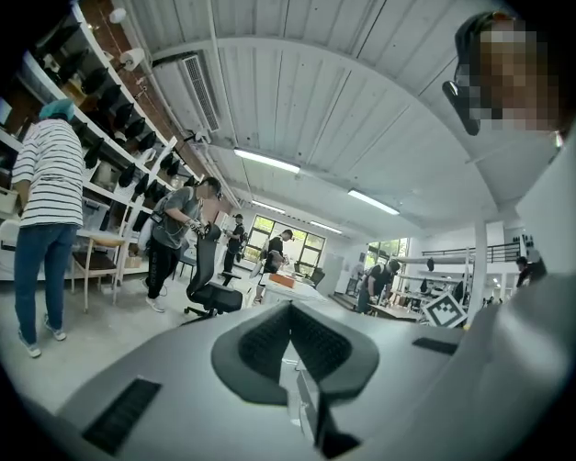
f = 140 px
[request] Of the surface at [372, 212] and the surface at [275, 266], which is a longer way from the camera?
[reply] The surface at [372, 212].
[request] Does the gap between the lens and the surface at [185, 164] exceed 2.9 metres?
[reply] No.
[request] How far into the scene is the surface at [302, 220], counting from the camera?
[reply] Roughly 4.90 metres.
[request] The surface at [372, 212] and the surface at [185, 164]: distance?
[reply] Roughly 4.16 metres.
